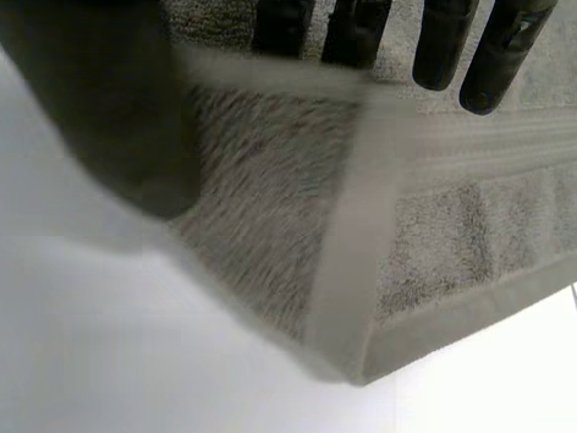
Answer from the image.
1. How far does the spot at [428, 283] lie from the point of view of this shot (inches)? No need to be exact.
9 inches
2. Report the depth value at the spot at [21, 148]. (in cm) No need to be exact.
14 centimeters
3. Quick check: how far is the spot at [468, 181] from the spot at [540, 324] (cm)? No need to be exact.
10 centimeters
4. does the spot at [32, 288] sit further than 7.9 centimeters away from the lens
Yep
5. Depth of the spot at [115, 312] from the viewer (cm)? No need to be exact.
15 centimeters
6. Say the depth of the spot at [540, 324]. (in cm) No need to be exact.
27 centimeters
